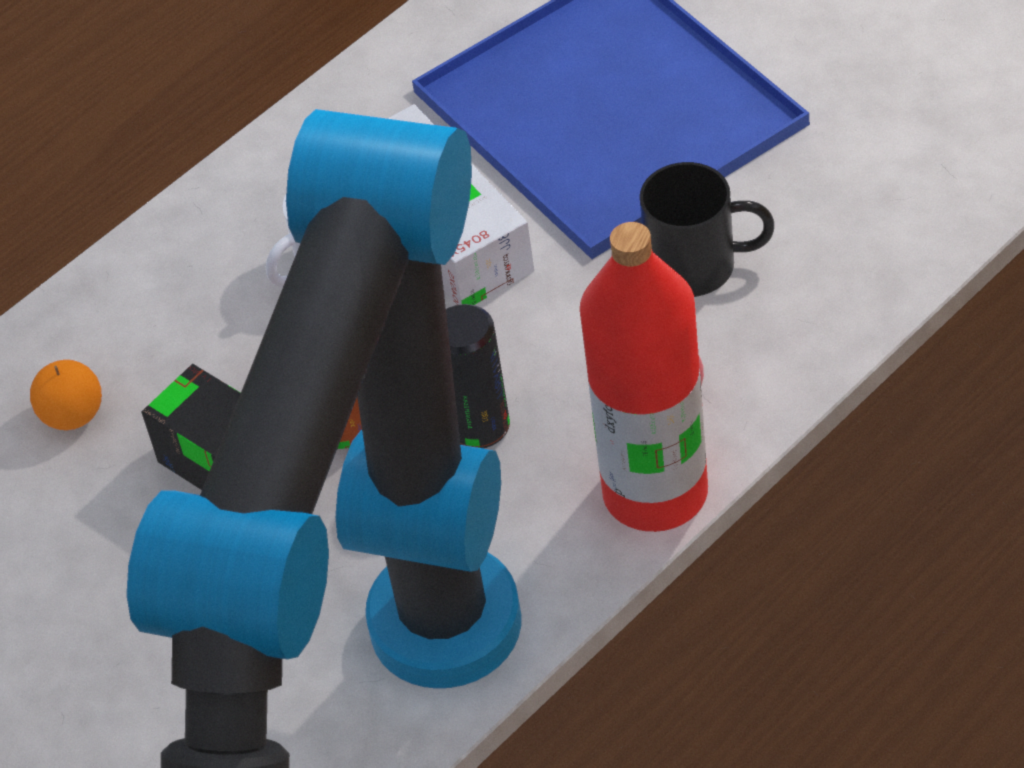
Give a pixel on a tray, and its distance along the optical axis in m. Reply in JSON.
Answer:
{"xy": [606, 106], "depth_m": 2.520}

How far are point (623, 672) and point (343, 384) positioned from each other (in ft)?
4.993

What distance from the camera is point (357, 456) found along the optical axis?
201.5 centimetres

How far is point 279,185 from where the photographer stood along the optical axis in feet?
8.209

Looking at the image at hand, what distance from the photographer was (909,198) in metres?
2.414

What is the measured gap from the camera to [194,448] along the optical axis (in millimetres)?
2231

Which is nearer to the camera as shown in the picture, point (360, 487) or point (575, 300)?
point (360, 487)

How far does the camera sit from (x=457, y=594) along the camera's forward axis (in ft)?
6.843

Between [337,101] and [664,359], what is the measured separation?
25.17 inches

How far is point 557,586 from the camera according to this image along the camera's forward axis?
2.187 metres

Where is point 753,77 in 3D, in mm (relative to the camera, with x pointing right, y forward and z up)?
(225, 2520, 286)

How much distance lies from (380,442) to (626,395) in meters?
0.221

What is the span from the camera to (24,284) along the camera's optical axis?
3.709 metres

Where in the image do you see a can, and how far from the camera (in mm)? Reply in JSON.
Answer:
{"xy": [477, 376], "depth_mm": 2207}

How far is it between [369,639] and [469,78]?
633 millimetres

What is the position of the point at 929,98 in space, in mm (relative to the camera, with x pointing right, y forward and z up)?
(384, 2489, 263)

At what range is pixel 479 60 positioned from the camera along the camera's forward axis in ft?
8.450

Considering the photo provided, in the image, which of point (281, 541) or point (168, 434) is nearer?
point (281, 541)

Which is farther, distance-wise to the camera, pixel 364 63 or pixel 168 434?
pixel 364 63
